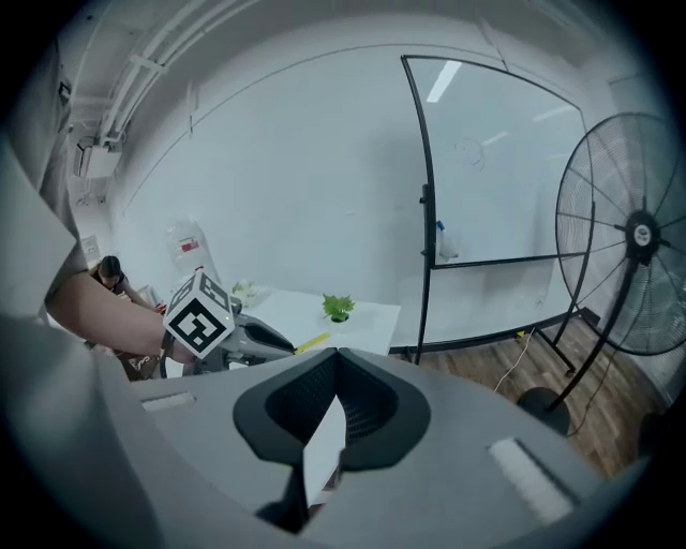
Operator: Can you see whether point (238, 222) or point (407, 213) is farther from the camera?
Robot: Point (238, 222) is the more distant one.
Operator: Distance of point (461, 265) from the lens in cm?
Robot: Point (461, 265) sits about 57.1cm away.
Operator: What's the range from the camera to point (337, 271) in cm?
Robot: That's 100.4cm.
